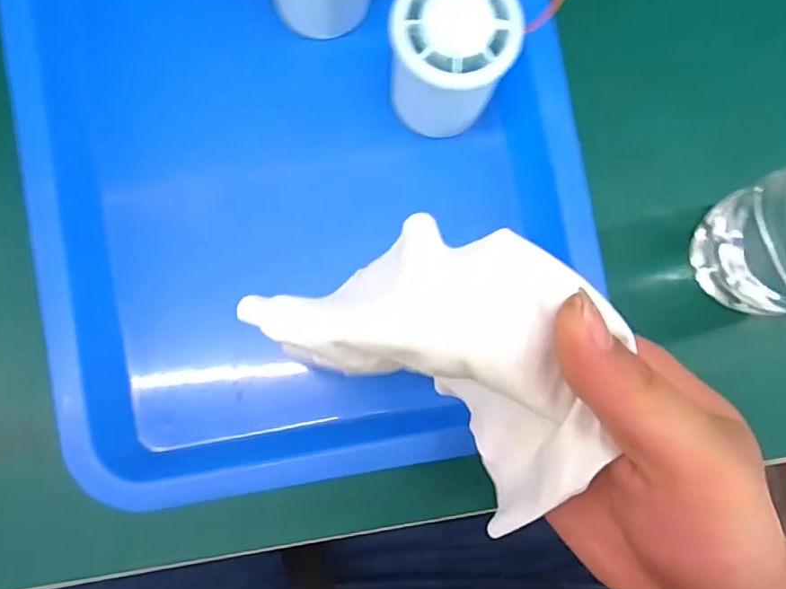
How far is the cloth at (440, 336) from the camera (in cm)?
18.6
